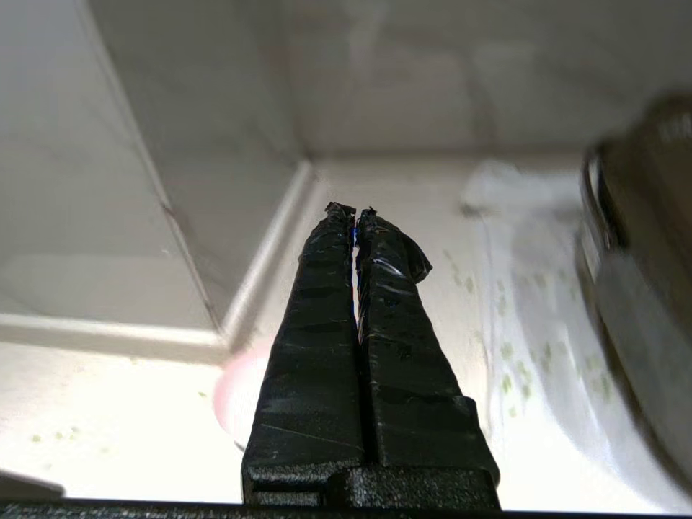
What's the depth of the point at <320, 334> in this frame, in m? around 0.091m
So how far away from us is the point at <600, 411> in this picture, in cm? around 42.6cm
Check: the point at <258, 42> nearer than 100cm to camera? yes
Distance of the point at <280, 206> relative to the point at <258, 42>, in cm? around 19.9cm
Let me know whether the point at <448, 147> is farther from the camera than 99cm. no
